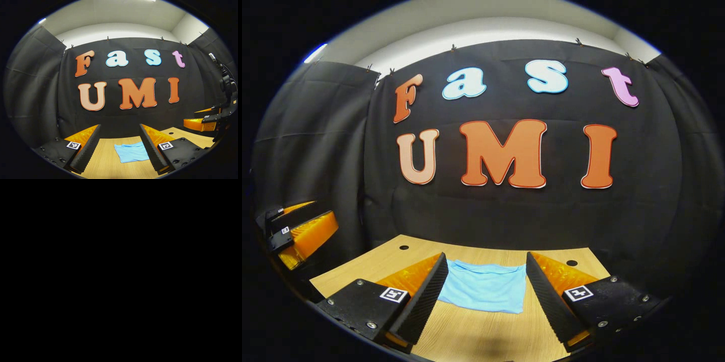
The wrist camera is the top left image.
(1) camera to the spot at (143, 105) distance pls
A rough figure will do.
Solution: It's roughly 72 centimeters from the lens.
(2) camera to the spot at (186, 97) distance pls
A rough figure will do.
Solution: It's roughly 70 centimeters from the lens.
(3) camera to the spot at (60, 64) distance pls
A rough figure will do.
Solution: It's roughly 79 centimeters from the lens.
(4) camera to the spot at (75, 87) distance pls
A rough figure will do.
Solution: It's roughly 78 centimeters from the lens.
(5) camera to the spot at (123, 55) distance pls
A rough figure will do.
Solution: It's roughly 80 centimeters from the lens.
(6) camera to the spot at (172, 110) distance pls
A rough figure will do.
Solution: It's roughly 69 centimeters from the lens.
